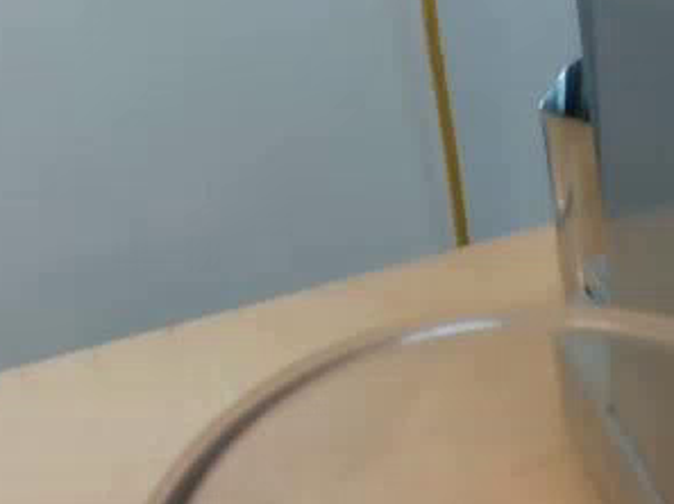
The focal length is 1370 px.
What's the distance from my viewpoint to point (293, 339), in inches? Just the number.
22.0
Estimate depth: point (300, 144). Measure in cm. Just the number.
102.9
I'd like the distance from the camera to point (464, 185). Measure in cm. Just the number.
106.6
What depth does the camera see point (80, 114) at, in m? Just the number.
0.991
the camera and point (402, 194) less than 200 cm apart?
yes
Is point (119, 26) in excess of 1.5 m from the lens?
no
